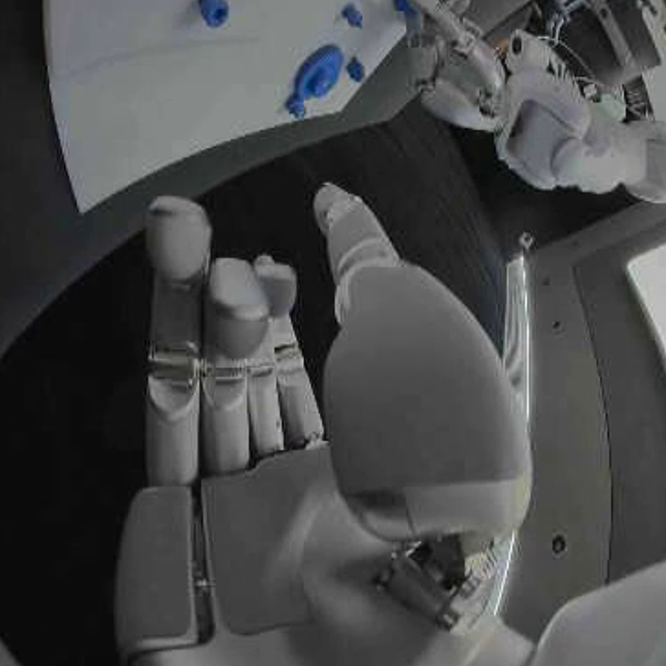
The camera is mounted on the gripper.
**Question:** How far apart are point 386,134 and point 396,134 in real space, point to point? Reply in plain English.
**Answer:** roughly 0.12 meters

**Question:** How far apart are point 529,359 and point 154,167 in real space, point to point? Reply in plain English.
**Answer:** roughly 2.14 meters

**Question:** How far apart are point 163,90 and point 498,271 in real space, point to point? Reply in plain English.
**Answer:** roughly 2.63 meters

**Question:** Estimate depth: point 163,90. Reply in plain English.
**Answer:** 0.10 meters, roughly.

